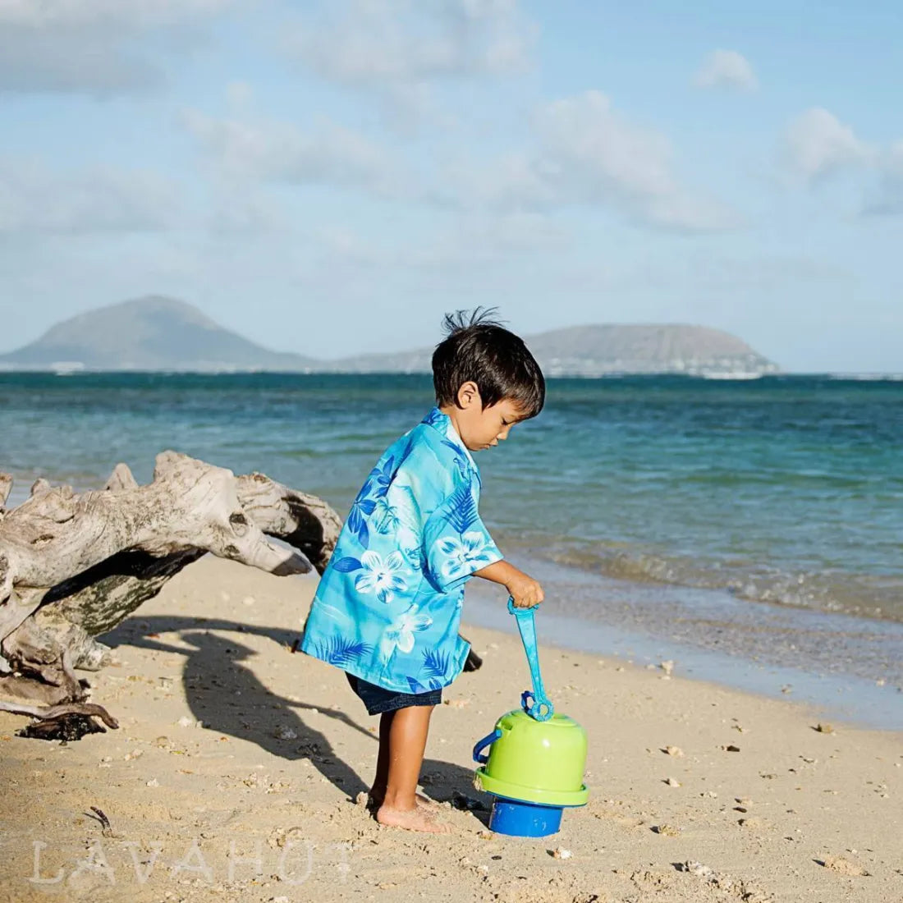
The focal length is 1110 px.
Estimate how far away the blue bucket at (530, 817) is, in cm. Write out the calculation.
Opposite edges: (490, 815), (560, 825)
True span ≈ 21.6 cm
Span in pixels = sqrt((560 - 490)^2 + (825 - 815)^2) = 71 px
Distance from the camera = focal length * true span / span in pixels = 1110 * 21.6 / 71 = 337.7 cm
